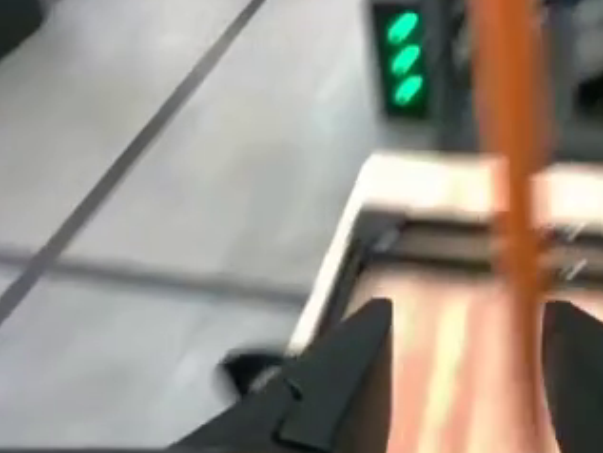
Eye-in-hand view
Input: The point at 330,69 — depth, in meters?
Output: ~2.770 m
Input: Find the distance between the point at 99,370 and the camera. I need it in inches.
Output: ~70.8 in
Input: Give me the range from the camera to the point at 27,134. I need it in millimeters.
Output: ~2826 mm
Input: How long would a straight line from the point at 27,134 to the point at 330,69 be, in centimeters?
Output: ~129.1 cm
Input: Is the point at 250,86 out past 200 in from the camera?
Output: no
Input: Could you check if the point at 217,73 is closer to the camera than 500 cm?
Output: yes
